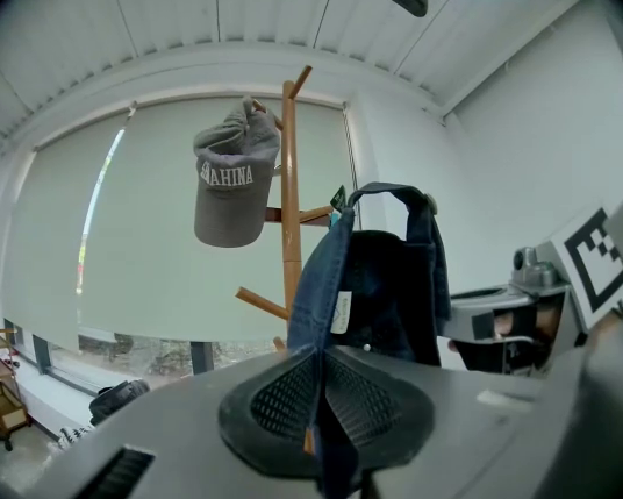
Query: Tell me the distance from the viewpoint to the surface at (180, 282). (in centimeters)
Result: 74.7 cm
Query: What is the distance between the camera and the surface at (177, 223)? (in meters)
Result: 0.796 m
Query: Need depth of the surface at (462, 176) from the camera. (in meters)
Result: 1.161 m
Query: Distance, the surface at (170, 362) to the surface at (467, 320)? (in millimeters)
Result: 1905 mm
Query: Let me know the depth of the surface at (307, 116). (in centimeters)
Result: 113.9 cm
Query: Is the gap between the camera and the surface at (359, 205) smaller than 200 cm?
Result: Yes
